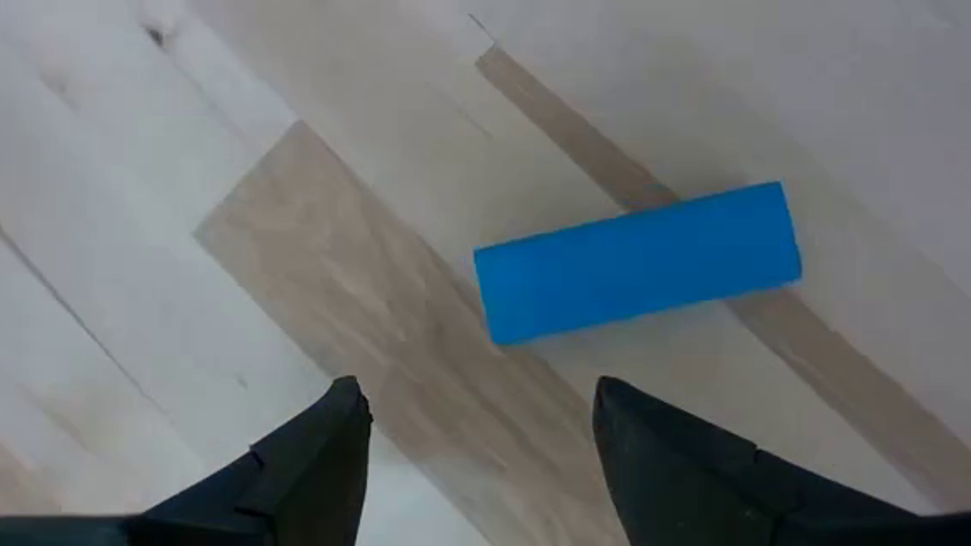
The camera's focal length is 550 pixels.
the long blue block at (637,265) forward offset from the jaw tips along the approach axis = 3.1 cm
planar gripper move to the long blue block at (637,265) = Right by 3.9 cm; up by 2.1 cm
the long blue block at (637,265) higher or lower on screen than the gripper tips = Higher
